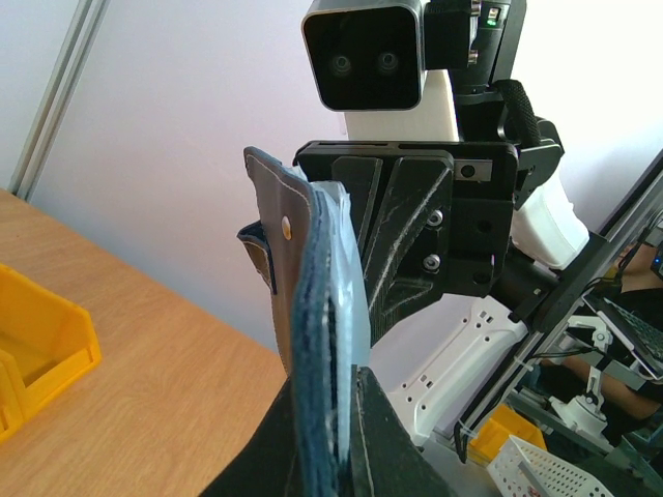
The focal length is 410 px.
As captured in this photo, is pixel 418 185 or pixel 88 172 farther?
pixel 88 172

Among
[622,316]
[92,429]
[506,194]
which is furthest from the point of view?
[622,316]

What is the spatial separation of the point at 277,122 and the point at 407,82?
2.056 ft

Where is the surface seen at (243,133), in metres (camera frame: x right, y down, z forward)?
(-0.156, -0.208, 0.751)

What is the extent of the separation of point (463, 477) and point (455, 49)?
2.665 ft

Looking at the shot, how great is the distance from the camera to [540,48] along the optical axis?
68.0cm

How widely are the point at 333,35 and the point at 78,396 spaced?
0.506 metres

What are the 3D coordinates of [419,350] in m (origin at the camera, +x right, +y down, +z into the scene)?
(0.182, 0.211, 0.813)

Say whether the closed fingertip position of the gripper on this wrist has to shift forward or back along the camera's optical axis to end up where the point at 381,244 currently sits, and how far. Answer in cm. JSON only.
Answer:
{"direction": "forward", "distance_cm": 4.3}

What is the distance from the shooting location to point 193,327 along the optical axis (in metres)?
0.708

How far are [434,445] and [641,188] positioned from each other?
0.602m

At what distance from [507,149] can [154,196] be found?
0.746m

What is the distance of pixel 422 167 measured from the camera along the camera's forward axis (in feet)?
0.520

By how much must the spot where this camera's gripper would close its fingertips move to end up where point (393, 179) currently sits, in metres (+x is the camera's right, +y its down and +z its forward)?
(0.025, -0.059, 0.063)

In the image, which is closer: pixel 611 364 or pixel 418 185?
pixel 418 185

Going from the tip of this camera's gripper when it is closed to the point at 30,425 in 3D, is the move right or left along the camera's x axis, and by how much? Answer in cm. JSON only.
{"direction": "left", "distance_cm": 30.6}

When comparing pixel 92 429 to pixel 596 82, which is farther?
pixel 596 82

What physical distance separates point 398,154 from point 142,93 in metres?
0.738

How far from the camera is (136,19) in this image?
0.725m

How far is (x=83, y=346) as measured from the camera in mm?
482

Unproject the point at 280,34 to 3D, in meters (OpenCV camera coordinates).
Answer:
(-0.085, -0.372, 0.712)

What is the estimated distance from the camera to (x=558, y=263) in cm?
42.7

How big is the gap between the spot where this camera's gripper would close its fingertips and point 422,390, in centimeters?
42.5

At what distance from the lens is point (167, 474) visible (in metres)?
0.444

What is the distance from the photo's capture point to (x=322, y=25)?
140 mm

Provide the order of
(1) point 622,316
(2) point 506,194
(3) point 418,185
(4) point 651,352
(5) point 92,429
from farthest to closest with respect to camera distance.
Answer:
1. (1) point 622,316
2. (4) point 651,352
3. (5) point 92,429
4. (2) point 506,194
5. (3) point 418,185

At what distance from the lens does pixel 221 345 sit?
70.8 cm
